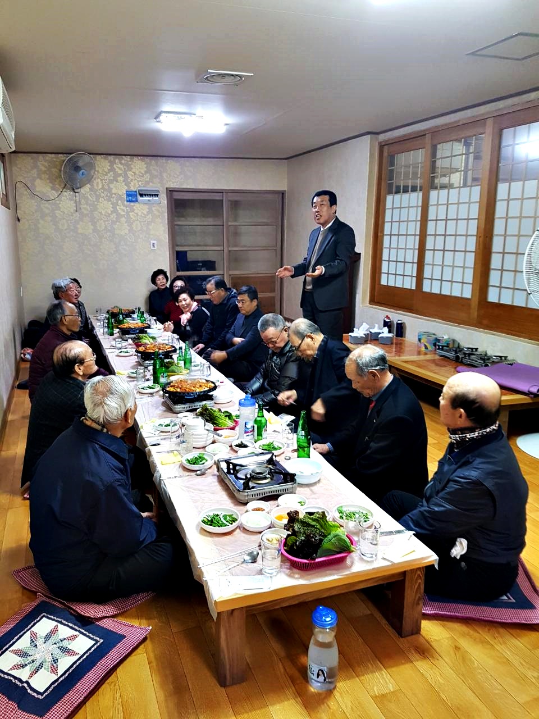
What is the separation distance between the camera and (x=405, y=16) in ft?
9.22

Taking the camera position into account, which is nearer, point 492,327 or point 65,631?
point 65,631

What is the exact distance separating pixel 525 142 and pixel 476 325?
1.64 m

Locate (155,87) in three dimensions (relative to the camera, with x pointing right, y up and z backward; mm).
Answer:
(-883, 2103, -4168)

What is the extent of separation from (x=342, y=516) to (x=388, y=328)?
176 inches

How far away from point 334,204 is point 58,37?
235 cm

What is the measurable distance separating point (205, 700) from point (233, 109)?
4.66 meters

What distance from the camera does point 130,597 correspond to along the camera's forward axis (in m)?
2.23

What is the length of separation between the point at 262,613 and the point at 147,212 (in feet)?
22.5

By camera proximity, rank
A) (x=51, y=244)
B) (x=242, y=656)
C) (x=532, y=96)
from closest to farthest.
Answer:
1. (x=242, y=656)
2. (x=532, y=96)
3. (x=51, y=244)

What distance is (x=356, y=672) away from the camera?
6.20 feet

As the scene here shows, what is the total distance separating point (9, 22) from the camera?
2.87 metres

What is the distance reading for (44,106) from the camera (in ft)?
15.6

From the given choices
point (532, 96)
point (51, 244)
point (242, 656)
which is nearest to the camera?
point (242, 656)

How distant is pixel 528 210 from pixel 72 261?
603 cm

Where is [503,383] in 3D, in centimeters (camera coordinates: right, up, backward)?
(182, -19, -419)

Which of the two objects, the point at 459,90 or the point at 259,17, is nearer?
the point at 259,17

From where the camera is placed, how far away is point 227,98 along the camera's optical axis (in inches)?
178

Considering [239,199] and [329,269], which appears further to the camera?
[239,199]

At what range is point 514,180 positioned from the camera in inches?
183

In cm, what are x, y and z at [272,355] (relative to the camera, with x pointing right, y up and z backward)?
(2, 2, -367)

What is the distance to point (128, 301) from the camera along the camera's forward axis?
8211 mm

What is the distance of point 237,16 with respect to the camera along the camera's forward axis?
2.79m
